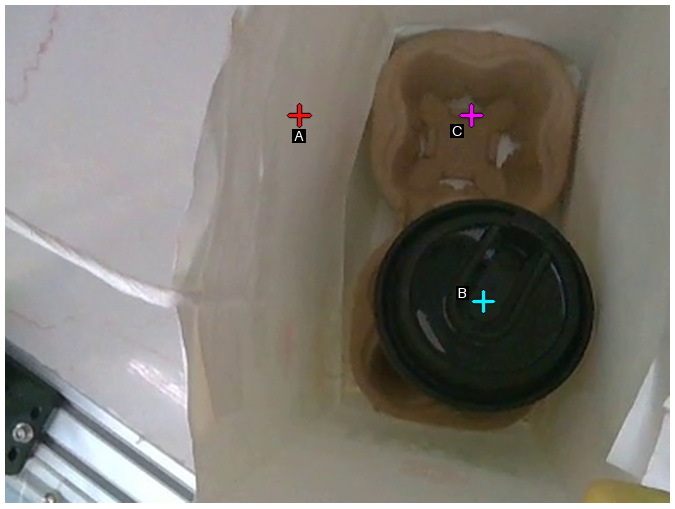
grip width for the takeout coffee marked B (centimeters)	8.5
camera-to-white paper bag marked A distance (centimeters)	25.1
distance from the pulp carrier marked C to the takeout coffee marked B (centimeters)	17.4
